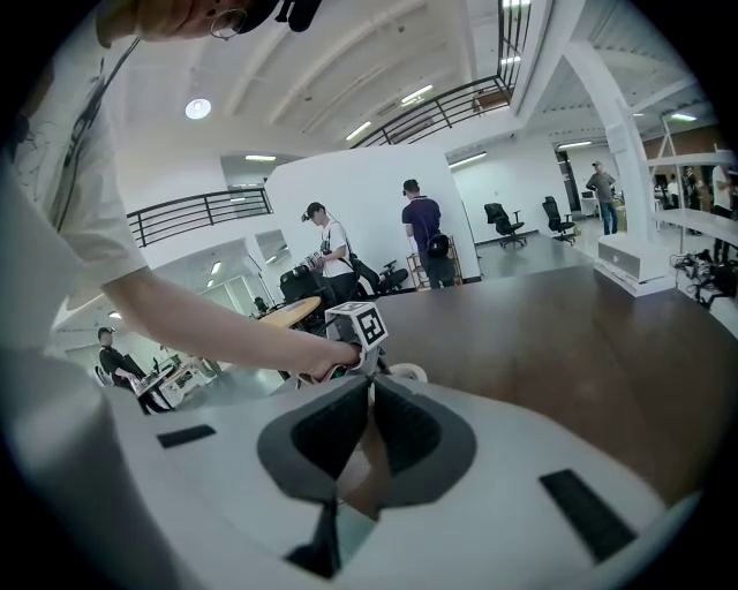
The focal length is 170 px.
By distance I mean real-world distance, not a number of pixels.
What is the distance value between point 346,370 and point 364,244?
2.967m

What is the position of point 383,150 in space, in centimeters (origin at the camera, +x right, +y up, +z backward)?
(25.0, 221.8, -225.4)

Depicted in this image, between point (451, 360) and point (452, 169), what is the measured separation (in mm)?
5206

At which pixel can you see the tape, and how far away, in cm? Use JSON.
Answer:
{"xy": [406, 372], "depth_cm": 33.6}

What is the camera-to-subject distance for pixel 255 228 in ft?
12.189

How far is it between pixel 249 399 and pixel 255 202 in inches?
180.04

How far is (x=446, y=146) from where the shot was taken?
2838 mm

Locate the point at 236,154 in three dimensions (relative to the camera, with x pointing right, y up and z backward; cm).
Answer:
(-368.2, 391.4, -344.4)

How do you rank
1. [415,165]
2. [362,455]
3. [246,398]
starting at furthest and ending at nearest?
[415,165], [246,398], [362,455]

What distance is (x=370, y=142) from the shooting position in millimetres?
3778

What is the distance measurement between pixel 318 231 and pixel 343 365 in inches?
140.80

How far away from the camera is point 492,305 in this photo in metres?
0.489

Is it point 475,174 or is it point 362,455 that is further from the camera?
point 475,174

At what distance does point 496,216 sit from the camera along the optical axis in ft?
11.222

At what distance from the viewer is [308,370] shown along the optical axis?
246mm

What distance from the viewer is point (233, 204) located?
3375 millimetres

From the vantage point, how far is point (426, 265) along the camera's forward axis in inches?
77.39

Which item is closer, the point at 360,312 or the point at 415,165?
the point at 360,312
